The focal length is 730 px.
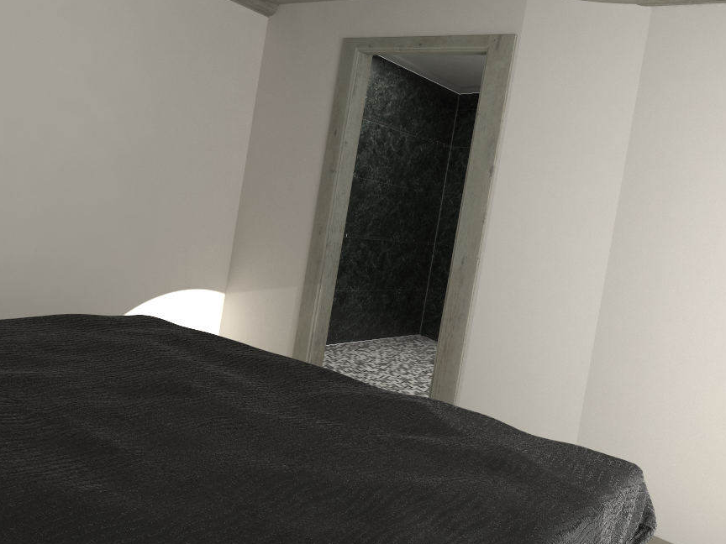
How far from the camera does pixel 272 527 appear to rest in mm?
1450

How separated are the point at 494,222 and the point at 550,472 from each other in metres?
2.42

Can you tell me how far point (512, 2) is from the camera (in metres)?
4.15

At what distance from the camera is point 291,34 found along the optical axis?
5.61m

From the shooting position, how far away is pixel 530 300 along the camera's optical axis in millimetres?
4042

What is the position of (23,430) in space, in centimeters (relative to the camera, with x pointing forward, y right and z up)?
(181, -74, -35)

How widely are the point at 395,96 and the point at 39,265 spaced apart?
376cm

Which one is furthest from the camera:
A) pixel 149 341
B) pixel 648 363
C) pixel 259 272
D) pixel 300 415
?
pixel 259 272

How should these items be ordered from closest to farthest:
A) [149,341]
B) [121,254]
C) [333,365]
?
[149,341] → [121,254] → [333,365]

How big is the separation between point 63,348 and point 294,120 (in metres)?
3.29

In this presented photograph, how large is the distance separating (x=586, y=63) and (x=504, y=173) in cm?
77

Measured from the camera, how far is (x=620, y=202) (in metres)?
3.74

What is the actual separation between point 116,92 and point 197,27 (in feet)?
2.60

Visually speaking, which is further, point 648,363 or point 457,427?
point 648,363

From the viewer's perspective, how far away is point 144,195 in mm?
5275

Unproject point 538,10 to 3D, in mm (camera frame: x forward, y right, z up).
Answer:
(4038, 989, 1494)

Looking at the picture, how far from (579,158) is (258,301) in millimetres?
2806

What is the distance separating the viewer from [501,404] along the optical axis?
13.6 feet

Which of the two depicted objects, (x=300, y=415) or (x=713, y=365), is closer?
(x=300, y=415)

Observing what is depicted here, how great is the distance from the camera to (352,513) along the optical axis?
155cm

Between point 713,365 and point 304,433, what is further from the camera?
point 713,365

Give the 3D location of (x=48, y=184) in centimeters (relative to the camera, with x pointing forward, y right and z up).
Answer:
(474, -184, 53)

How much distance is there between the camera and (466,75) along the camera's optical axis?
722 centimetres
